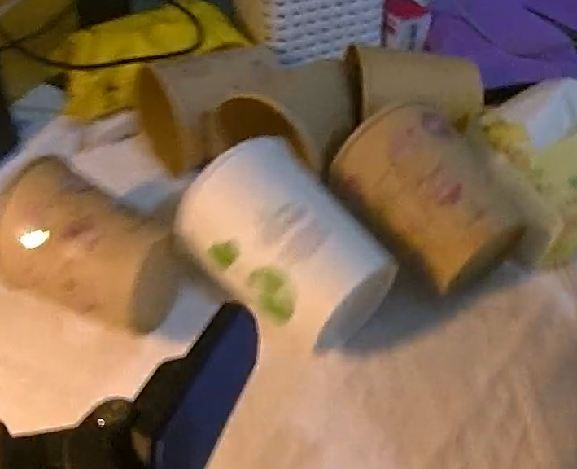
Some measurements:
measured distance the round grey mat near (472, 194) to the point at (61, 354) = round grey mat not visible
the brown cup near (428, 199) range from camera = 21.6 cm
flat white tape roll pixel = not in the image
